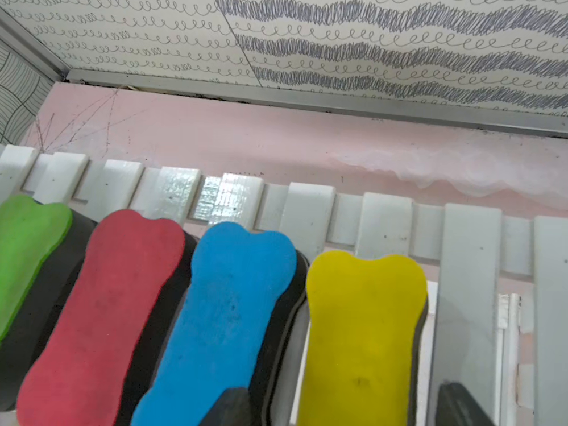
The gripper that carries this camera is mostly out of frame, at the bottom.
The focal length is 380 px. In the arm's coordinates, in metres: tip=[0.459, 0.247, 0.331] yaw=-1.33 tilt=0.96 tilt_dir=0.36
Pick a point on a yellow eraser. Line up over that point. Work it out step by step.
Yellow eraser: at (365, 326)
Spot straight below the gripper: (345, 405)
Gap right in the image ~ 0.006 m
Gap up in the image ~ 0.018 m
Image right, in the arm's axes = (cos(yaw), sin(yaw)) = (cos(-1.33), sin(-1.33)) = (0.238, -0.971)
Image up, in the arm's axes = (-sin(yaw), cos(yaw)) = (0.971, 0.238)
Move = gap right * image right + gap up * image up = 0.006 * (0.238, -0.971) + 0.018 * (0.971, 0.238) = (0.019, -0.002) m
Goal = tip + move = (0.459, 0.247) + (0.019, -0.002) = (0.478, 0.245) m
Distance to move = sqrt(0.019**2 + (-0.002)**2) = 0.019 m
Lined up before moving (within 0.02 m)? 0.019 < 0.02, so yes
